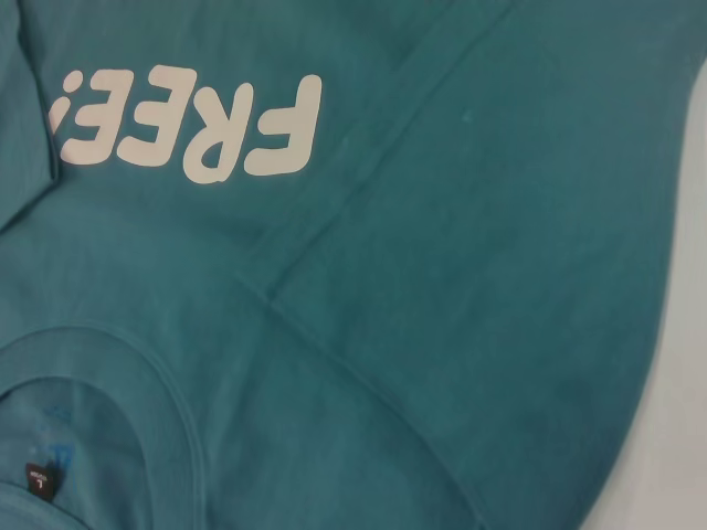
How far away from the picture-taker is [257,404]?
270 millimetres

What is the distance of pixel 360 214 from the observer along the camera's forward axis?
0.28m

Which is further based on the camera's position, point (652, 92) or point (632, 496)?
point (652, 92)

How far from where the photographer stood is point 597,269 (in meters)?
0.23

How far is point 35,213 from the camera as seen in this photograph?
36.2 centimetres

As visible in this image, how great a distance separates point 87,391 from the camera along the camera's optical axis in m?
0.31

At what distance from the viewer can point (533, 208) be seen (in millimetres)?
250

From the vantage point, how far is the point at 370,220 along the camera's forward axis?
0.903 ft

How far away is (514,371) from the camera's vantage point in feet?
0.77

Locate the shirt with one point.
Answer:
(442, 276)

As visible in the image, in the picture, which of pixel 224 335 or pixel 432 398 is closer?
pixel 432 398

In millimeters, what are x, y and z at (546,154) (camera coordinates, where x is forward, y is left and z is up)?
(254, -70, 43)

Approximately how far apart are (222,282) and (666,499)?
0.19m

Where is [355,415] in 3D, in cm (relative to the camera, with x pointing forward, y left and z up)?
(25.2, 0.2, -5.5)

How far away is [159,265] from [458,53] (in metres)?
0.17

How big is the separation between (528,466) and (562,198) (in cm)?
9.6

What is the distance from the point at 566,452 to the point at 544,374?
0.03 metres

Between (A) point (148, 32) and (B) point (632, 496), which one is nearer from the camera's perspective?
(B) point (632, 496)
